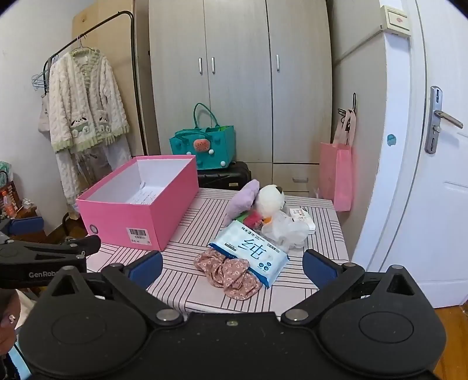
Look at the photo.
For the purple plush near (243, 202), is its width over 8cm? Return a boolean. false
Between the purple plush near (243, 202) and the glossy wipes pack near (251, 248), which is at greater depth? the purple plush
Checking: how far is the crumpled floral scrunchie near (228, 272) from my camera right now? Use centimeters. about 32cm
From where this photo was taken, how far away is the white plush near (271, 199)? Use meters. about 0.47m
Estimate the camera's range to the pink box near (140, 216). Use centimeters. about 37cm
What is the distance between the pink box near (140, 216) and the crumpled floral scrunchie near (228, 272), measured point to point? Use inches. about 7in
